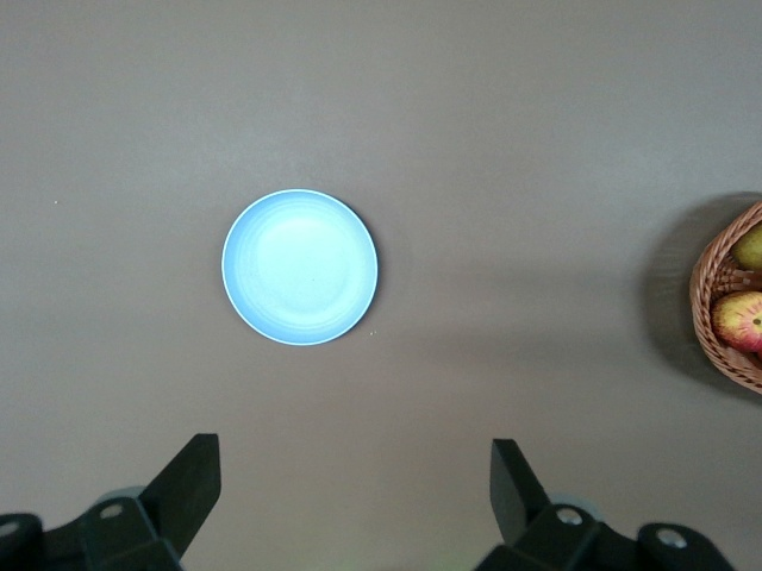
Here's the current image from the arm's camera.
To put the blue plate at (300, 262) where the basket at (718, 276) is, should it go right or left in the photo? Right
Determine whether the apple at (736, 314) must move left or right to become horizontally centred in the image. Left
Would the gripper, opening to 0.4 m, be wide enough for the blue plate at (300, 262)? Yes
